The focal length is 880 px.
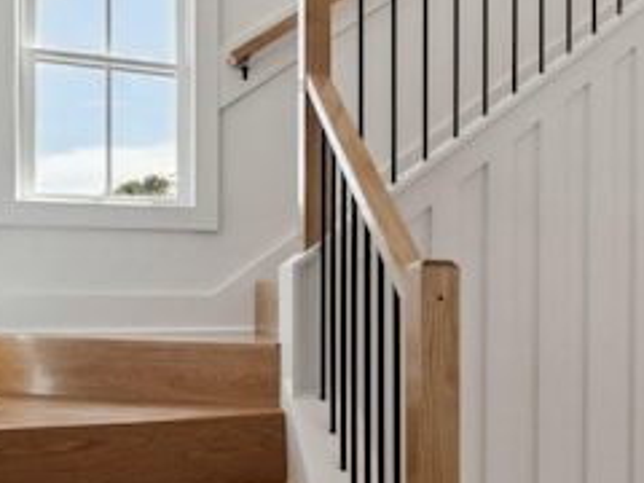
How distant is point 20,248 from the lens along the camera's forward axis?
3592 mm

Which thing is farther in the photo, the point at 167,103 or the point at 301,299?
the point at 167,103

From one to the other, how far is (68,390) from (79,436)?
62cm

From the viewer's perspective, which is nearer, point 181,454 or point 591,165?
point 181,454

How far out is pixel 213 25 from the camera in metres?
3.76

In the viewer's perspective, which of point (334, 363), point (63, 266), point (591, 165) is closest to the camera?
point (334, 363)

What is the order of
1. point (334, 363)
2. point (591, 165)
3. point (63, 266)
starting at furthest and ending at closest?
point (63, 266)
point (591, 165)
point (334, 363)

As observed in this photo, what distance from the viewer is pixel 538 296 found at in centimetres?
280

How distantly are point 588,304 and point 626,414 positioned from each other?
1.33 feet

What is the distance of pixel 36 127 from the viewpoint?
12.1ft

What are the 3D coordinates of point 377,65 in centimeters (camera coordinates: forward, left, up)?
(377, -25, 73)

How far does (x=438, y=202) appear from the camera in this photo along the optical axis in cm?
275

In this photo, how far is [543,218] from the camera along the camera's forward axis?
282 centimetres

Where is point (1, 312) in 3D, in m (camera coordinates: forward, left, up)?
(3.53, 1.14, -0.27)

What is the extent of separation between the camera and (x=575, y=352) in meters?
2.82

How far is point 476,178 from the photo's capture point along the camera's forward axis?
110 inches

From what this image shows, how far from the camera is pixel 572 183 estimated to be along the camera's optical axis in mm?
2847

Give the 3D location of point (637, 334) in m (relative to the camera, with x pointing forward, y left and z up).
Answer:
(2.87, -1.08, -0.32)

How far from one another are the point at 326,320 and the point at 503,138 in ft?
2.90

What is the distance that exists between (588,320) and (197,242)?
165cm

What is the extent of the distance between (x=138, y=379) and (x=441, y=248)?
100cm

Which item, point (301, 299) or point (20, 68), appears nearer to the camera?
point (301, 299)

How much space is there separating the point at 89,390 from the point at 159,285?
2.74ft
